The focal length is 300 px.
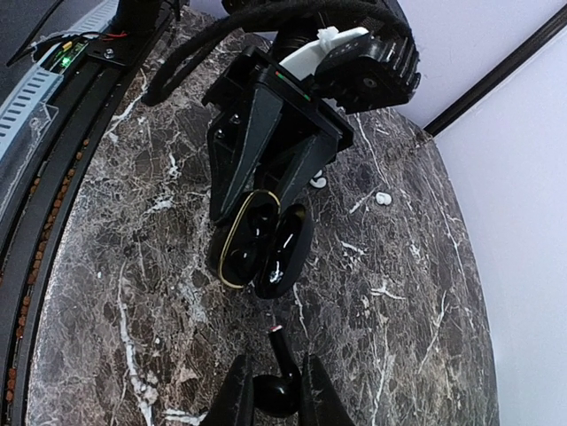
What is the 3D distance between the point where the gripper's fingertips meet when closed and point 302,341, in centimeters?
20.3

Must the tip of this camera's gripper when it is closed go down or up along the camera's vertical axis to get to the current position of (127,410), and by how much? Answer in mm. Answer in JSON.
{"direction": "down", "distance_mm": 96}

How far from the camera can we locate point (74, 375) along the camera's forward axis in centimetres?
17.0

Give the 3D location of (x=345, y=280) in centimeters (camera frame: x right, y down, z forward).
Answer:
(8.4, 7.8, 34.6)

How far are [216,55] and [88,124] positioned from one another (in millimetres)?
249

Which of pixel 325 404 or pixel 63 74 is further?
pixel 63 74

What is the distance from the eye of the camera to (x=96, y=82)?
0.978ft

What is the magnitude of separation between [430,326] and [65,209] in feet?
1.55

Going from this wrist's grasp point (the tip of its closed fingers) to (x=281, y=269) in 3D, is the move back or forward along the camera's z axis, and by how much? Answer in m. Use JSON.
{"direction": "forward", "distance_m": 0.054}

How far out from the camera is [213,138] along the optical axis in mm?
197

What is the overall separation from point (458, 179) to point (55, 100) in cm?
82.6

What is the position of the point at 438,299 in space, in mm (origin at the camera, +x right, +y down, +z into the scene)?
(263, 137, 426)

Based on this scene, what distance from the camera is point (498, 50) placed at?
0.55m

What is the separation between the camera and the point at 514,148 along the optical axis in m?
0.55

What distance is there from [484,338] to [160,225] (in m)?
0.58

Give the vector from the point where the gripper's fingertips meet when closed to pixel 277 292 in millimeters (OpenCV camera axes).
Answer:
(1, -13, 54)

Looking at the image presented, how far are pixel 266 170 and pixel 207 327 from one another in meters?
0.14

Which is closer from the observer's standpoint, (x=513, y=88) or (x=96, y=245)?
(x=96, y=245)

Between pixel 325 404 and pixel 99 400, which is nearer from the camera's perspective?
pixel 325 404

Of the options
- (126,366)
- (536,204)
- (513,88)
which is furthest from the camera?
(513,88)

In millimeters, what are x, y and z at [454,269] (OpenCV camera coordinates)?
(336, 103, 493)

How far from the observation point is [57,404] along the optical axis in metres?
0.15

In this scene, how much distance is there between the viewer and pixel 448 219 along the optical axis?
1.859 feet

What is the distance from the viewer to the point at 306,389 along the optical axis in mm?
72

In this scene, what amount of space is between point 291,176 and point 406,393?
31.9cm

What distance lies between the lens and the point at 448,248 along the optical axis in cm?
51.1

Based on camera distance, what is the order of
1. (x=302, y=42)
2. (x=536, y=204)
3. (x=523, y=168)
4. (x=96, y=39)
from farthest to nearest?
(x=523, y=168), (x=536, y=204), (x=96, y=39), (x=302, y=42)
